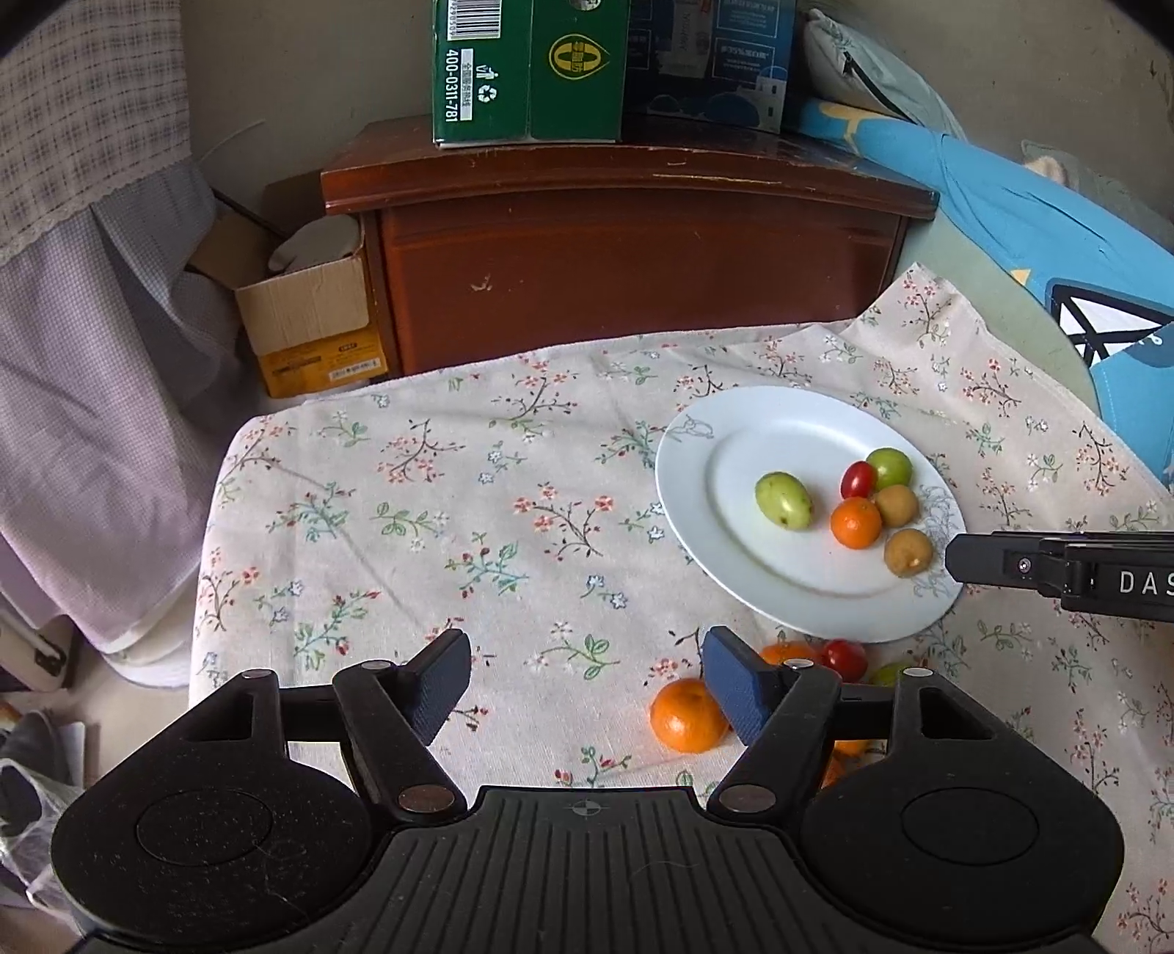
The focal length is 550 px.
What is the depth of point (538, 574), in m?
0.28
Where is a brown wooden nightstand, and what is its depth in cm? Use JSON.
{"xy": [632, 257], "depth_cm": 36.6}
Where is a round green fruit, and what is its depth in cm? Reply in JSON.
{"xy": [890, 468], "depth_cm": 30.6}
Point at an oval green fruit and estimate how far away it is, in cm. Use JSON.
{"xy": [784, 500], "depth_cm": 29.4}
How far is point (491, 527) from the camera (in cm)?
29.7
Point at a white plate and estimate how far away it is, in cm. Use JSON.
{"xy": [734, 448], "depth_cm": 34.1}
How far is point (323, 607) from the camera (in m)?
0.25
